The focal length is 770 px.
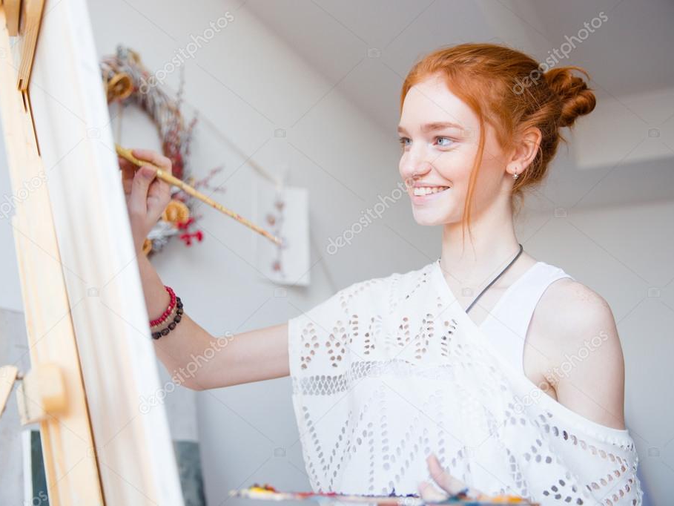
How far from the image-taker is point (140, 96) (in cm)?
210

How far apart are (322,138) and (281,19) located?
0.46 m

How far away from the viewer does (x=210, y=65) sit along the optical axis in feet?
8.05

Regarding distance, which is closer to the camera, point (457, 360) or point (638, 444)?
point (457, 360)

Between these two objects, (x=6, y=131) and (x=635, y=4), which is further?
(x=635, y=4)

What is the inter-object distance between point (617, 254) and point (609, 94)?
72 cm

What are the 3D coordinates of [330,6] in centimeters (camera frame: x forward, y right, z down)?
(254, -2, -81)

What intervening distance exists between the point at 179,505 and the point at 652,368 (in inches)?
113

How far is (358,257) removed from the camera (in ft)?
9.95

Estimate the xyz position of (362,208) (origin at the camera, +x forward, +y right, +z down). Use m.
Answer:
(3.07, 0.10, -0.18)

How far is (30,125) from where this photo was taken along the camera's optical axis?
1048mm

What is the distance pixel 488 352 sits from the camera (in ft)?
4.10

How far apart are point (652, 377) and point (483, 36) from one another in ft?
5.24

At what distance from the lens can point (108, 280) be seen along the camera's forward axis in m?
0.74

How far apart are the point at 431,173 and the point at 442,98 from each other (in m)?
0.14

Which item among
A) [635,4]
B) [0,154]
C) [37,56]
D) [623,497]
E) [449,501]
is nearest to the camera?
[449,501]

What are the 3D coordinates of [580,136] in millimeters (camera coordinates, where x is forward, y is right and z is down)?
(2853, 896, -427)

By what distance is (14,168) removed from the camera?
3.40ft

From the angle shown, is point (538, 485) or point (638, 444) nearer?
point (538, 485)

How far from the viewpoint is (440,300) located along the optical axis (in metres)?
1.37

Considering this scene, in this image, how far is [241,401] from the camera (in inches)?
93.2

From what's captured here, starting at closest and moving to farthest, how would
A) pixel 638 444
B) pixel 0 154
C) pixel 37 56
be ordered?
1. pixel 37 56
2. pixel 0 154
3. pixel 638 444

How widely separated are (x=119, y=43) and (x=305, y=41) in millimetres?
807
